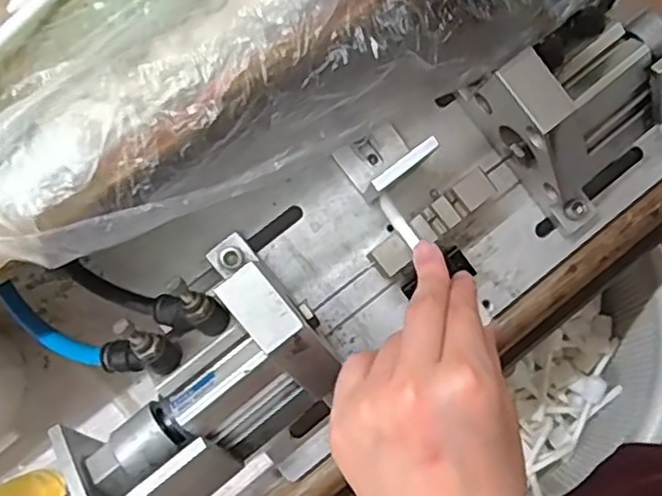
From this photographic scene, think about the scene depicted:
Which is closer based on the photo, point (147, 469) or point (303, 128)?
point (303, 128)

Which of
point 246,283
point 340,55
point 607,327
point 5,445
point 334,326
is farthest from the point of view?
point 607,327

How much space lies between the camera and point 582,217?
0.343 metres

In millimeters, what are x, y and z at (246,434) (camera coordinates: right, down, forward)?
(-38, 87, 314)

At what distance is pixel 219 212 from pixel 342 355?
9.8cm

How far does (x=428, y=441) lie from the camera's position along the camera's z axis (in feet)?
0.791

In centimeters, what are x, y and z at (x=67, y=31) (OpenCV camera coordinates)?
(-10.8, -9.0, 29.2)

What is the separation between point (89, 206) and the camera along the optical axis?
0.254 m

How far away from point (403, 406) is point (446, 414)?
0.016m

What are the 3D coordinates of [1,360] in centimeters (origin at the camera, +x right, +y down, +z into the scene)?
(-18.6, 6.4, 40.1)

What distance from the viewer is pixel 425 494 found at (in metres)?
0.245

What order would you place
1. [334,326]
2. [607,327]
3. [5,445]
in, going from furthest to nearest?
[607,327] → [5,445] → [334,326]

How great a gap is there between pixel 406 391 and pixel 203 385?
0.317 feet

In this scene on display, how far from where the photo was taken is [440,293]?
0.949ft

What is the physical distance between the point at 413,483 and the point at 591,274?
0.186 m

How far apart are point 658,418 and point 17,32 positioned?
1.601ft

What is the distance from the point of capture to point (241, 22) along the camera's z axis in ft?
0.827

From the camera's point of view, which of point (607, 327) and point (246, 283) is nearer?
point (246, 283)

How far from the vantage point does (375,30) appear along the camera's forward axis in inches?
10.27

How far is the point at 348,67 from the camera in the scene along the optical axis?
0.850ft

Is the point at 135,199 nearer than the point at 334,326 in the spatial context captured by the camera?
Yes

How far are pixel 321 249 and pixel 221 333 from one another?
0.082 meters

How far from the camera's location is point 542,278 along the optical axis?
36.1 cm
